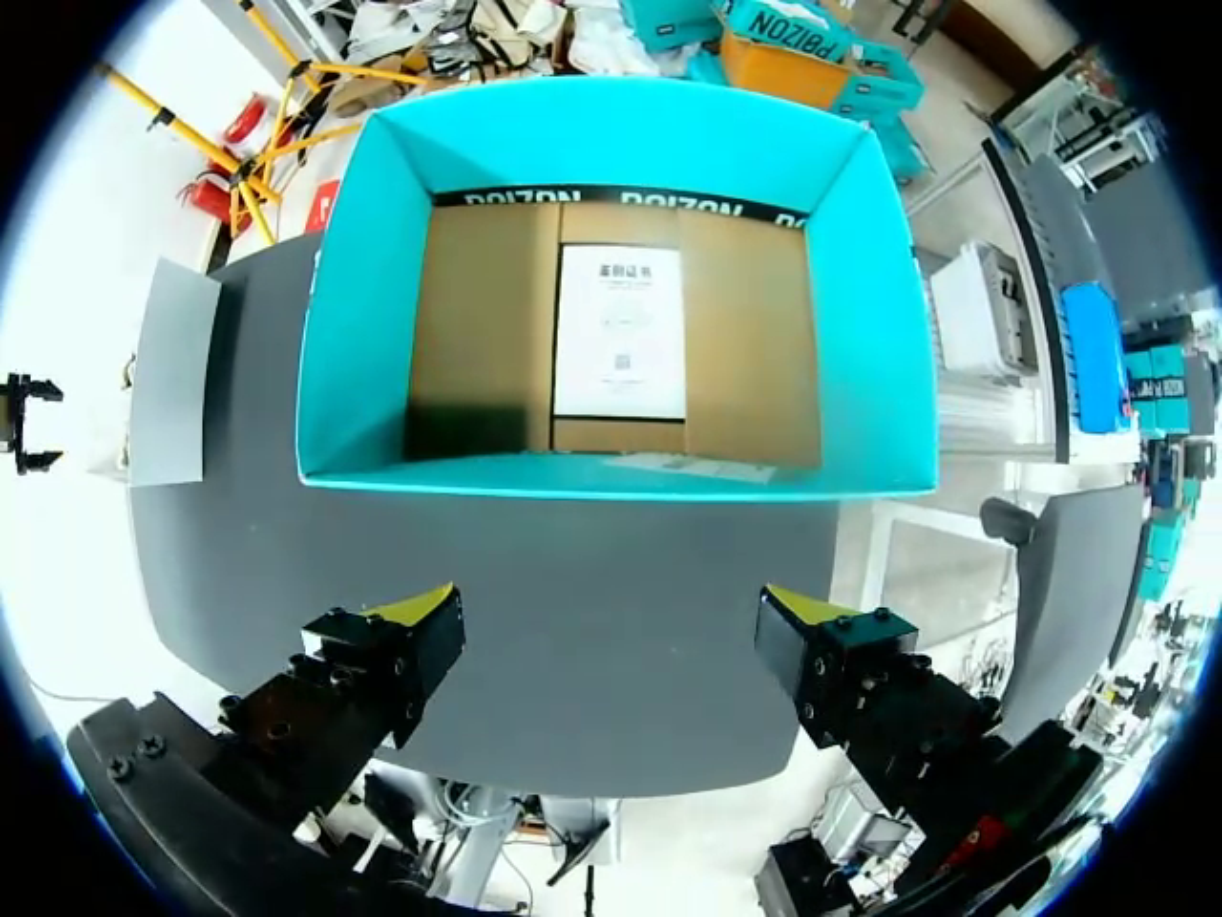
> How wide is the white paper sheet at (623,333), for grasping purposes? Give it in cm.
Something like 11.2 cm.
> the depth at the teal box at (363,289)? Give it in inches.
Approximately 9.6 in.
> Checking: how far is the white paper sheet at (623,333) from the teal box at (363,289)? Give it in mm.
They're about 223 mm apart.
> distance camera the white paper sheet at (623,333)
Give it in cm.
The white paper sheet at (623,333) sits about 34.7 cm away.
